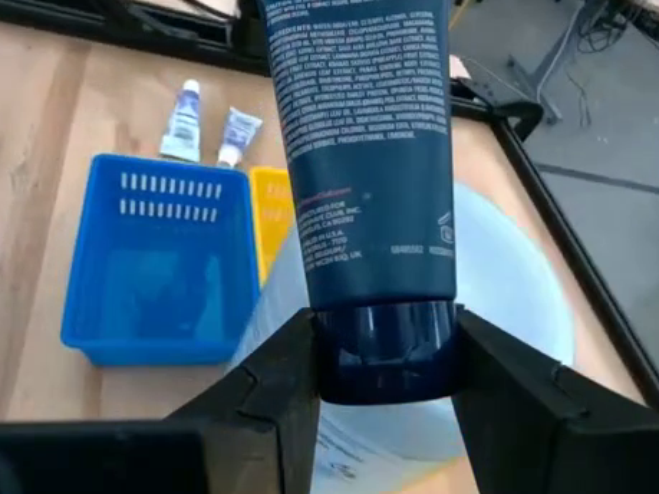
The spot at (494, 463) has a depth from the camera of 0.077 meters.
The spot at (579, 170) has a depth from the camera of 2.630 meters.
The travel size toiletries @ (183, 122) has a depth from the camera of 0.446 meters.
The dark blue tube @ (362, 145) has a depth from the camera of 0.089 meters.
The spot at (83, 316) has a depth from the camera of 0.281 meters.
